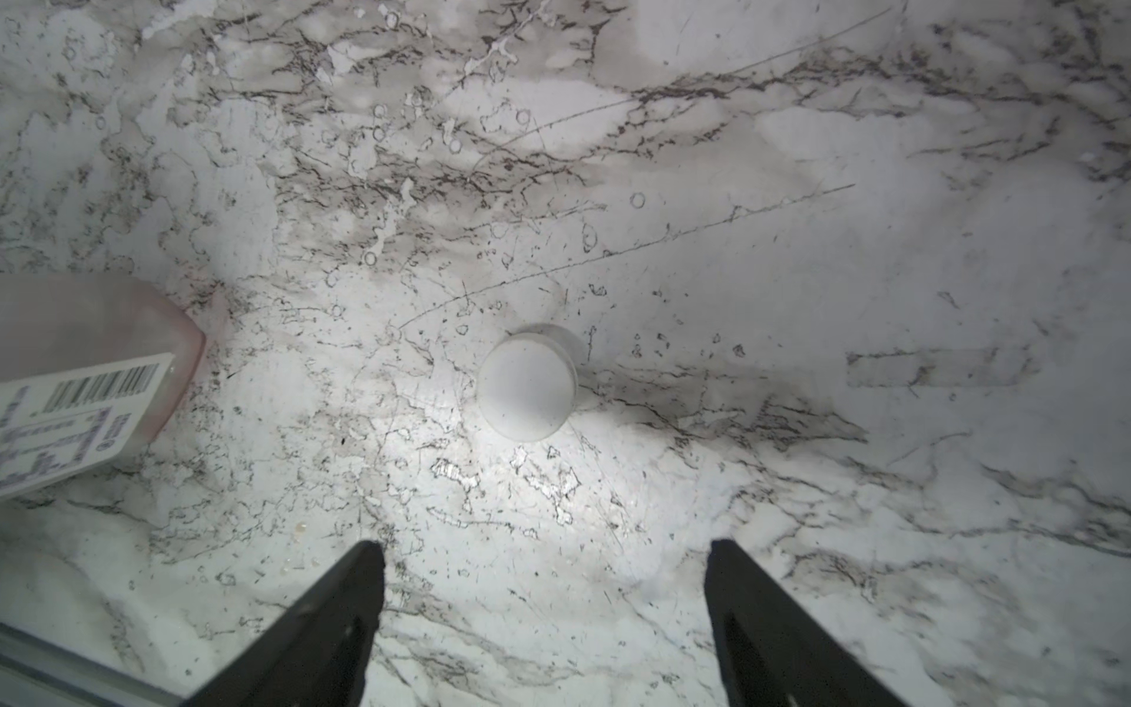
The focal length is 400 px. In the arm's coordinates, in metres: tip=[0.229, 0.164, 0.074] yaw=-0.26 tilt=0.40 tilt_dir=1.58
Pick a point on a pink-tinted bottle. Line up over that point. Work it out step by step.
Pink-tinted bottle: at (100, 347)
Where the gripper would land: (571, 461)
Offset right in the picture ≈ -0.155 m
Offset up in the picture ≈ 0.045 m
Picture right, in the arm's axes = (cos(yaw), sin(yaw)) = (cos(-0.26), sin(-0.26)) = (0.966, -0.257)
Picture up, in the arm's axes = (-sin(yaw), cos(yaw)) = (0.257, 0.966)
Move = offset right · picture right + offset up · picture up = -0.155 · (0.966, -0.257) + 0.045 · (0.257, 0.966) = (-0.138, 0.083) m
Goal = tip + move = (0.229, 0.164) + (-0.138, 0.083) = (0.091, 0.247) m
Distance to move = √((-0.138)² + 0.083²) = 0.161 m
Lined up to begin with (within 0.02 m)? 0.161 ≥ 0.02, so no
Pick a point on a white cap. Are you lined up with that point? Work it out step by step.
White cap: at (528, 376)
Where the gripper would land: (571, 461)
Offset right in the picture ≈ -0.016 m
Offset up in the picture ≈ 0.034 m
Picture right, in the arm's axes = (cos(yaw), sin(yaw)) = (cos(-0.26), sin(-0.26)) = (0.966, -0.257)
Picture up, in the arm's axes = (-sin(yaw), cos(yaw)) = (0.257, 0.966)
Move = offset right · picture right + offset up · picture up = -0.016 · (0.966, -0.257) + 0.034 · (0.257, 0.966) = (-0.007, 0.037) m
Goal = tip + move = (0.229, 0.164) + (-0.007, 0.037) = (0.222, 0.201) m
Distance to move = √((-0.007)² + 0.037²) = 0.038 m
Lined up (within 0.02 m)? 0.038 ≥ 0.02, so no
